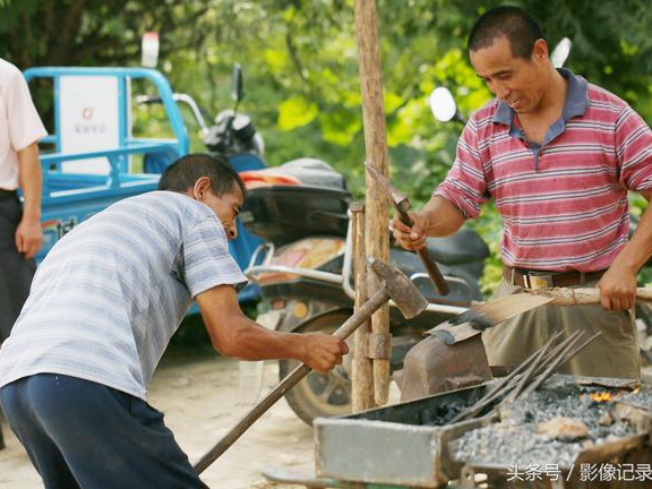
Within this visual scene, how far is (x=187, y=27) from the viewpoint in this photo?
11126 mm

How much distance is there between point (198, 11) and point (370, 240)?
6808 millimetres

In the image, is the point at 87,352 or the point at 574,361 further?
the point at 574,361

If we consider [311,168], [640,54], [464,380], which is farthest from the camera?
[640,54]

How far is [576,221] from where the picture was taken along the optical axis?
402cm

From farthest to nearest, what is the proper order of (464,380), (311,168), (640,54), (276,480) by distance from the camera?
1. (640,54)
2. (311,168)
3. (464,380)
4. (276,480)

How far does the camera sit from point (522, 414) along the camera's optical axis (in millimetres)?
3290

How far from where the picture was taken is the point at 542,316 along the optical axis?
4.19 metres

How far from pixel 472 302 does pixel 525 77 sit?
6.91 ft

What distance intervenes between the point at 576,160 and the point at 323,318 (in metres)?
2.33

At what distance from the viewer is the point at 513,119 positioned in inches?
164

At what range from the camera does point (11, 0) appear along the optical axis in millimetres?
8771

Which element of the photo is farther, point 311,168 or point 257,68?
point 257,68

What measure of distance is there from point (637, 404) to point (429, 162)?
626 centimetres

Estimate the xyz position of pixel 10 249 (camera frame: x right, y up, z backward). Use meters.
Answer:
(-1.61, -0.03, -5.88)

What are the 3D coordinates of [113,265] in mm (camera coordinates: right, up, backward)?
(-618, -61, -3345)

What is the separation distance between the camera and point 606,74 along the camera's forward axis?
915 centimetres

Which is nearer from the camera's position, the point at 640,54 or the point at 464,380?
the point at 464,380

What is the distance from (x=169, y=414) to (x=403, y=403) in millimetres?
3462

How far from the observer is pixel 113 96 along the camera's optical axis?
308 inches

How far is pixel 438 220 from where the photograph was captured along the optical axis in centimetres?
424

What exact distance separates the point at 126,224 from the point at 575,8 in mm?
6081

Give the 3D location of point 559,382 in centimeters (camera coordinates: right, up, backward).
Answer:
(76, -45, -373)
